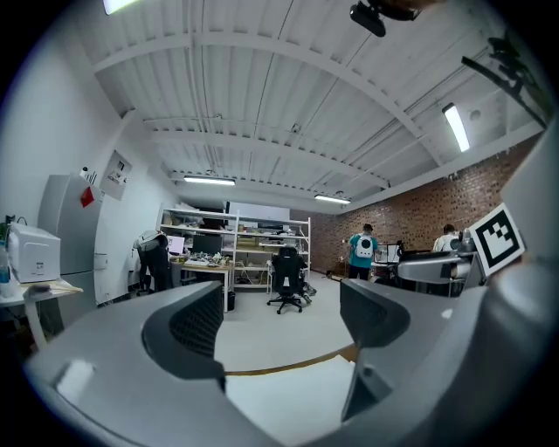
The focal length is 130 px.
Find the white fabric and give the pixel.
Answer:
[289, 398]

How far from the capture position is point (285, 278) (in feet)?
6.34
